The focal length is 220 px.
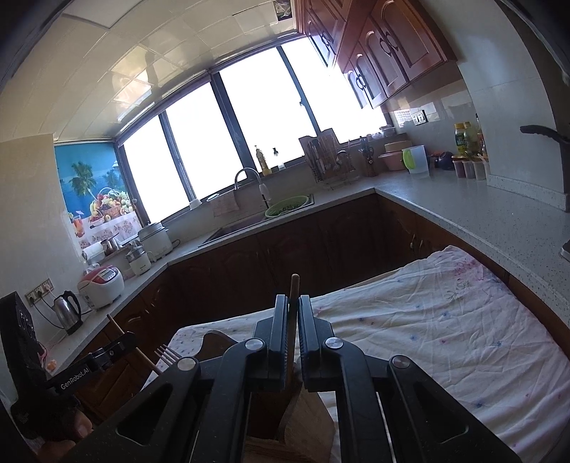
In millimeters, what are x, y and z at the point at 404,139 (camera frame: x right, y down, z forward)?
(921, -846, 1440)

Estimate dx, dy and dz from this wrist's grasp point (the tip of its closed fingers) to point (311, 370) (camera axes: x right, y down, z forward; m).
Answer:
(0.007, 0.008, -0.061)

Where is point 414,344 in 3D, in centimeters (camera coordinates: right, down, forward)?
(18.6, 15.0, 26.4)

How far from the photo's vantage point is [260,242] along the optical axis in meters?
1.264

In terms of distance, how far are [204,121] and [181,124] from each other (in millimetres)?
271

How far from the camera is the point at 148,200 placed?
6.558 feet

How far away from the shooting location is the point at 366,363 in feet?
0.211

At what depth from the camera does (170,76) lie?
1318mm

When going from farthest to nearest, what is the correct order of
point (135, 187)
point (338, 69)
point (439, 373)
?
1. point (135, 187)
2. point (338, 69)
3. point (439, 373)

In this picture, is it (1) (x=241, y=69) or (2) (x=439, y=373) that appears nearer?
(2) (x=439, y=373)

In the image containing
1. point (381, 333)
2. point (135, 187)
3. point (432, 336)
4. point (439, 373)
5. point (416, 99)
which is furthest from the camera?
point (135, 187)

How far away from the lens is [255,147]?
1.649 m

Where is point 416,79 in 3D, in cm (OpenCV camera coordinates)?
(53.1, -69.3, 60.7)

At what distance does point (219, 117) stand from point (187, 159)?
50.3 centimetres

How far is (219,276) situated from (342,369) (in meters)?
1.403

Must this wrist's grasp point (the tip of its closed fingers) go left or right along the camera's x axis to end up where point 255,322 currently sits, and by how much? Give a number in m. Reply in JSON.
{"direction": "left", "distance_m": 0.079}

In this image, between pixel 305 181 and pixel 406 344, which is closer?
pixel 406 344

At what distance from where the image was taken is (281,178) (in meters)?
1.645

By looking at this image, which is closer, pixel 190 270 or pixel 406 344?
pixel 406 344

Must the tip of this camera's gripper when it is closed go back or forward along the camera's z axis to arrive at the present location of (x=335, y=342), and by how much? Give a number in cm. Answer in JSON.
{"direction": "back", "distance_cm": 5.2}

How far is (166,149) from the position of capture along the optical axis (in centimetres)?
180.7

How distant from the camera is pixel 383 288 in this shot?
41.3 centimetres

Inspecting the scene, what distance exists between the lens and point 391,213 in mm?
951

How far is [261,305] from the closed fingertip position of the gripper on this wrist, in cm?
136.5

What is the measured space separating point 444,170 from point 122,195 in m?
2.731

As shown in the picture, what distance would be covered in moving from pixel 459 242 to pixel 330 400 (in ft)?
1.477

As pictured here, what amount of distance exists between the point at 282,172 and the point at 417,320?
1.520 metres
